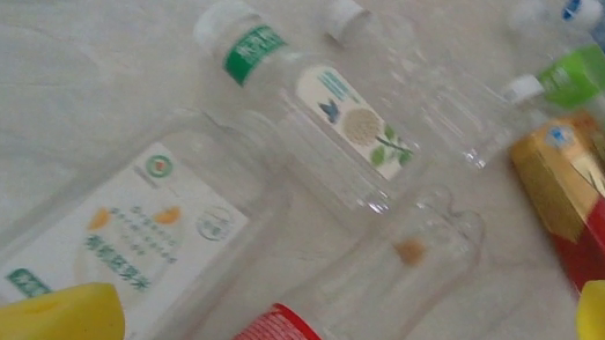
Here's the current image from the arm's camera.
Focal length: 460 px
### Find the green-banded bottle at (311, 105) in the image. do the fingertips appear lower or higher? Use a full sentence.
In the image, the fingertips appear lower than the green-banded bottle at (311, 105).

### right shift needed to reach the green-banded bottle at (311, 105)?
no

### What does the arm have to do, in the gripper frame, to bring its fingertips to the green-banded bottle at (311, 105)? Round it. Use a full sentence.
In the end effector's own frame, reaching the green-banded bottle at (311, 105) takes a move of 1 inch left, 1 inch down and 7 inches forward.

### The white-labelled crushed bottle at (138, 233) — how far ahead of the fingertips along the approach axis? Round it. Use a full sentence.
In the pointing direction, the distance still to close between the jaws and the white-labelled crushed bottle at (138, 233) is 4 inches.

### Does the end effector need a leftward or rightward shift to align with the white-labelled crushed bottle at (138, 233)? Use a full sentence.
The white-labelled crushed bottle at (138, 233) is positioned to the gripper's left.

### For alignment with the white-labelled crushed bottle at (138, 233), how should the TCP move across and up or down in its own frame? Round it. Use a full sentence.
The sideways and vertical offset from the gripper's axis to the white-labelled crushed bottle at (138, 233) is 4 inches left and 2 inches down.

